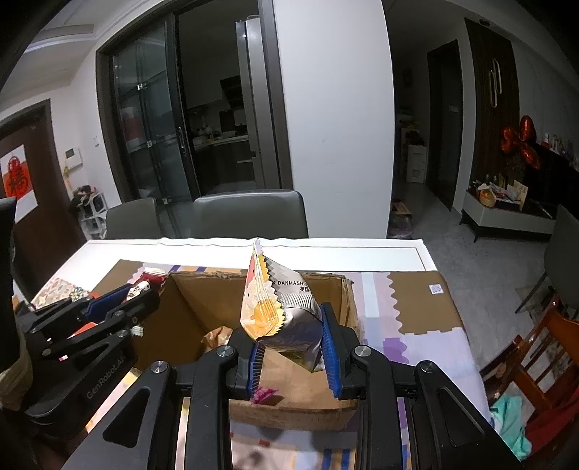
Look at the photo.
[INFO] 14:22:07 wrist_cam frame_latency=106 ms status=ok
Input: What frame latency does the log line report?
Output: The log line reports a frame latency of 106 ms.
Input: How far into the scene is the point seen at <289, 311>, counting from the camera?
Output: Around 3 inches
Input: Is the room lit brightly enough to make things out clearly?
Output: Yes, fairly bright and clear
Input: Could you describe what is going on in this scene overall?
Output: A black gripper is holding a printed packet above an open cardboard box on a table covered with a patterned cloth. Another black robotic arm reaches in from the left, and behind the table there are grey chairs, a white wall and a glass-panelled doorway looking into another room.
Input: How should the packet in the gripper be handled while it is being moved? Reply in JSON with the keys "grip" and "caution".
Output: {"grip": "light but steady", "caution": "avoid squeezing hard, since the thin packaging could crumple or tear"}
